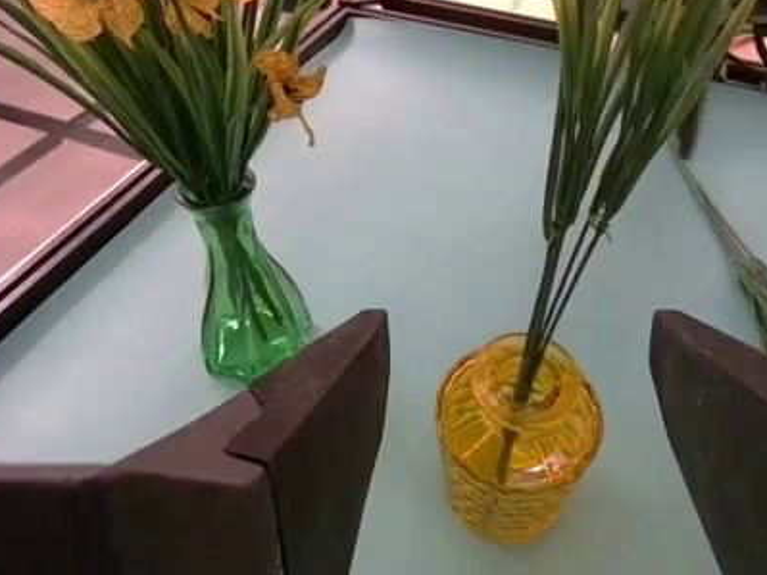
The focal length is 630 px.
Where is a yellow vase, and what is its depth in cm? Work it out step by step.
Location: (508, 495)
Edges: (438, 391), (580, 476)
Apparent size = sqrt((580 - 438)^2 + (476 - 391)^2) = 165 px
Physical size: about 6.8 cm
Depth = focal length * physical size / apparent size = 630 * 6.8 / 165 = 26.0 cm
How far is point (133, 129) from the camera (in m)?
0.238
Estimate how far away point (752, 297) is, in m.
0.417
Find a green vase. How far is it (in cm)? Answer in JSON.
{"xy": [256, 312], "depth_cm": 33.6}
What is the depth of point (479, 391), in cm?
24.8
